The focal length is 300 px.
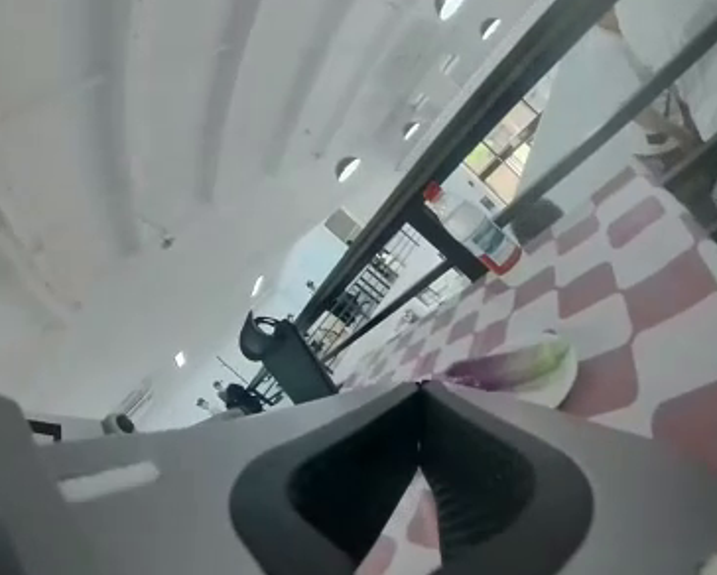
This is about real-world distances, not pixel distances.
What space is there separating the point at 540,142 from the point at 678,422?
2.00 m

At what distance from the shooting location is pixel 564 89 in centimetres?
128.7

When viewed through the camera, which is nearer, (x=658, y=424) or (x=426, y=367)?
(x=658, y=424)

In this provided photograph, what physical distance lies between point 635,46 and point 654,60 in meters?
0.14

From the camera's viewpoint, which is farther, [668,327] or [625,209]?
[625,209]

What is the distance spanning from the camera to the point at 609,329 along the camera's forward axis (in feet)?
0.78

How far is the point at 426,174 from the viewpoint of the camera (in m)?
0.64

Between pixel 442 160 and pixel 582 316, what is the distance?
0.46m

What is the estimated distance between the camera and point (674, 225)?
0.21 meters

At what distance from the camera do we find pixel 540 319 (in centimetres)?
36.2

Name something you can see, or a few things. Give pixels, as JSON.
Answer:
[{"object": "eggplant", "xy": [503, 369]}]

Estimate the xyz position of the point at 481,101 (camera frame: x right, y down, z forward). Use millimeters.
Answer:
(229, -363, 477)

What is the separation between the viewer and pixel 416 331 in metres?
0.81

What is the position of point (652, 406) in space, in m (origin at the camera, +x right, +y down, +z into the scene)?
(0.214, 0.102, 0.155)

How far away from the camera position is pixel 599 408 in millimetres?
202

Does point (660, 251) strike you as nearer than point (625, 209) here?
Yes

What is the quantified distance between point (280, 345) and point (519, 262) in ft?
3.54

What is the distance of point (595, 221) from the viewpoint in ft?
1.19
